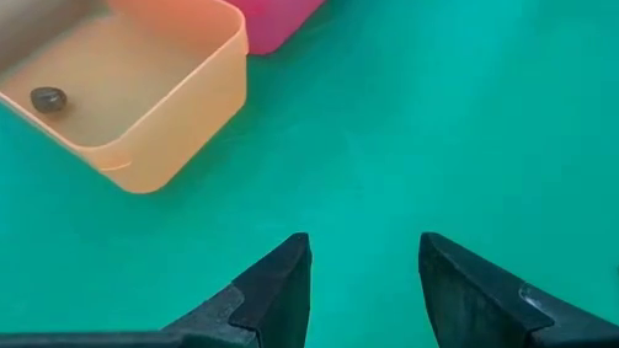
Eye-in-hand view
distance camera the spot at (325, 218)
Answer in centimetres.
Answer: 25.2 cm
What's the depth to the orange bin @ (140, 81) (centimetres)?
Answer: 31.1 cm
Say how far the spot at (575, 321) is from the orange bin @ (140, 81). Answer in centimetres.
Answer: 31.9 cm
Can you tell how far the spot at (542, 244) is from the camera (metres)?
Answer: 0.237 m
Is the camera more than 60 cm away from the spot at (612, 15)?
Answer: no
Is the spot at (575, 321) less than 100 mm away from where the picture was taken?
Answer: yes
